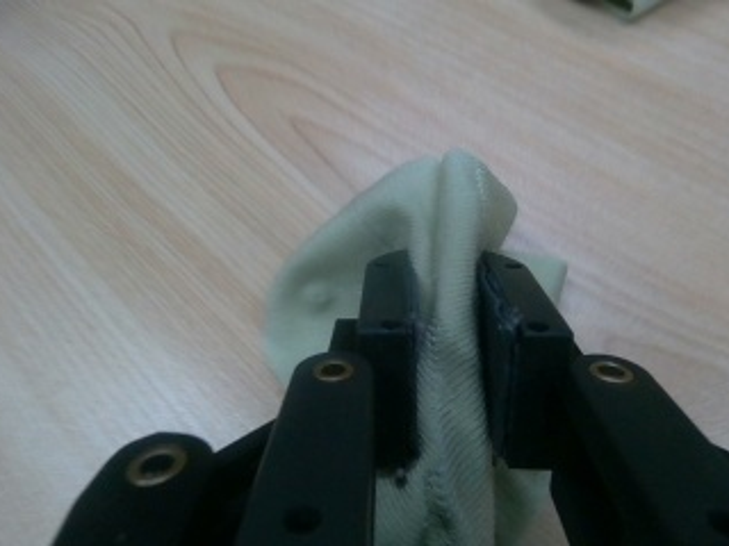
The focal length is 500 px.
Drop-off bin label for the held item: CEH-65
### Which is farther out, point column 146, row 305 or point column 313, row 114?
Point column 313, row 114.

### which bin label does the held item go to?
CEH-65

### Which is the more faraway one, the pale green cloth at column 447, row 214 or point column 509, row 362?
The pale green cloth at column 447, row 214.

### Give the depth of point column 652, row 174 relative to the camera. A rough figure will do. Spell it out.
Thirteen centimetres.

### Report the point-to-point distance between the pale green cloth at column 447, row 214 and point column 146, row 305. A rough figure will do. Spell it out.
Eight centimetres.

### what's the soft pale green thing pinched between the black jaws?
It's a piece of folded or bunched cloth.

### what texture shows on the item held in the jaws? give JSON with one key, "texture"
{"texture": "fine ribbed weave"}

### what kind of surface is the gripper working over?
It's a light tabletop with a wood-grain look.

